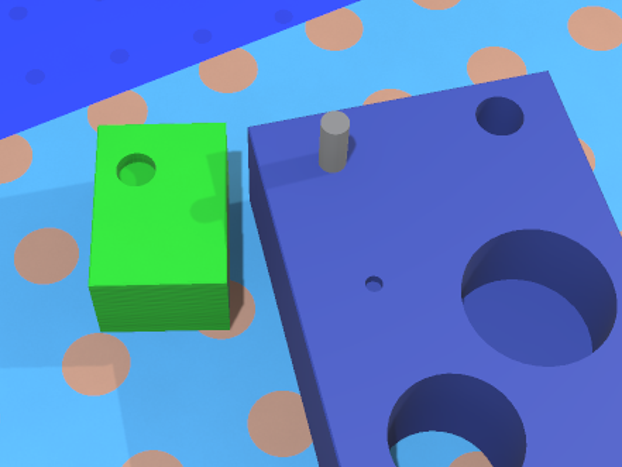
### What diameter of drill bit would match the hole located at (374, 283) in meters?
0.005 metres

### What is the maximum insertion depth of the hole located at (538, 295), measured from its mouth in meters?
0.032 metres

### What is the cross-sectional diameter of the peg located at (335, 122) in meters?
0.009 metres

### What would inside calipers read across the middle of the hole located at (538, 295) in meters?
0.046 metres

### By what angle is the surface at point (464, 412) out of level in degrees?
90 degrees

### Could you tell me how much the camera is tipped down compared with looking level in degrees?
59 degrees

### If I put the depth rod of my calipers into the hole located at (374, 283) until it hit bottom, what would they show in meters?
0.004 metres

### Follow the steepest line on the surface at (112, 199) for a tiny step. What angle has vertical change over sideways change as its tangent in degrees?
0 degrees

